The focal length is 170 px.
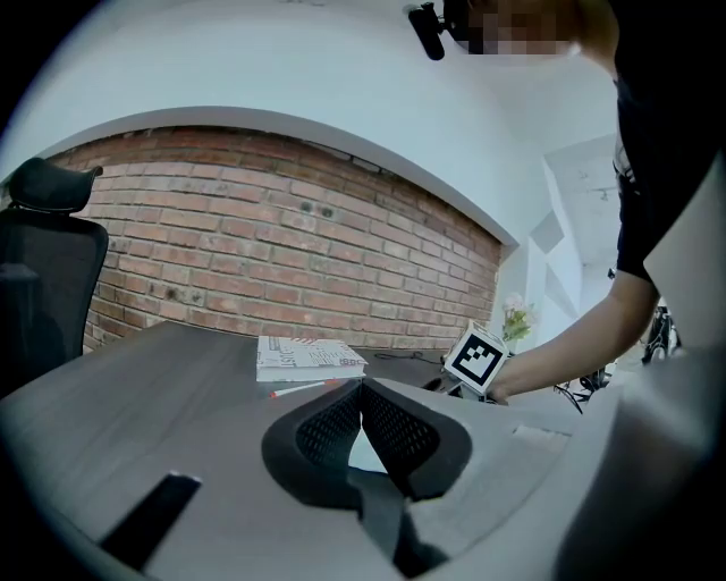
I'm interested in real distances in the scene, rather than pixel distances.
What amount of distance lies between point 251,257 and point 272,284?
0.11m

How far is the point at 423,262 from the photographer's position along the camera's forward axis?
698 millimetres

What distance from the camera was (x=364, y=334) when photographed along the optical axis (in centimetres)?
62.0

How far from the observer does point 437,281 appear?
733 mm

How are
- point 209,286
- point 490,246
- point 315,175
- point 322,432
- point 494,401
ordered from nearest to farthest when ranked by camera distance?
1. point 322,432
2. point 494,401
3. point 209,286
4. point 315,175
5. point 490,246

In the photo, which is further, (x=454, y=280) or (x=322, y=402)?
(x=454, y=280)

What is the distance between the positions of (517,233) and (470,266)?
1.334 feet

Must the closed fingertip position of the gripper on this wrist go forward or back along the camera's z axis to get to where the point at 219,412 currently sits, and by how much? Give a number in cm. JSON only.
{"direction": "forward", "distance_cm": 6.3}

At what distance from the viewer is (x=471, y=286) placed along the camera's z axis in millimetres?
830

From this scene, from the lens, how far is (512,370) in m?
0.17

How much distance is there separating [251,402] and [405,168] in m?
0.77

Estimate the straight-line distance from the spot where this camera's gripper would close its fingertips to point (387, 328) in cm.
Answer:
55.9

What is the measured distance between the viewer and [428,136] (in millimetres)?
507

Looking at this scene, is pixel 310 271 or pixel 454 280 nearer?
pixel 310 271

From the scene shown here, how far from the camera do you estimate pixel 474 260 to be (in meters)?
0.83

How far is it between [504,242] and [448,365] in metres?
1.06

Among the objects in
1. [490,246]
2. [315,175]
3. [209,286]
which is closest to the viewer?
[209,286]

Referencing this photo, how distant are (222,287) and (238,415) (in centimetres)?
40.4

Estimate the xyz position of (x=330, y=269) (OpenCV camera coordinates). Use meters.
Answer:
(-0.105, -0.074, 0.560)

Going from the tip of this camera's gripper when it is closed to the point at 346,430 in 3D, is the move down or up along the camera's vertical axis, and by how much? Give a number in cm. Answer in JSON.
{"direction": "down", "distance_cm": 2.6}

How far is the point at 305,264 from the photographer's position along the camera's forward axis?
1.736 feet

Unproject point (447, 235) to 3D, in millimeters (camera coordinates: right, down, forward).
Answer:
(403, -267, 741)

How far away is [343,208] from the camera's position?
0.56 m

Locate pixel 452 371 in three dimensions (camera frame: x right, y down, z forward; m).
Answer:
(0.116, 0.104, 0.195)

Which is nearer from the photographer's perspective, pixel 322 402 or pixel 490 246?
pixel 322 402

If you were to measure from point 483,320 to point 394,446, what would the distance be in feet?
3.62

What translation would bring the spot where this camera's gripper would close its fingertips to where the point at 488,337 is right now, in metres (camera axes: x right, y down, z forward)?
(0.153, 0.005, 0.077)
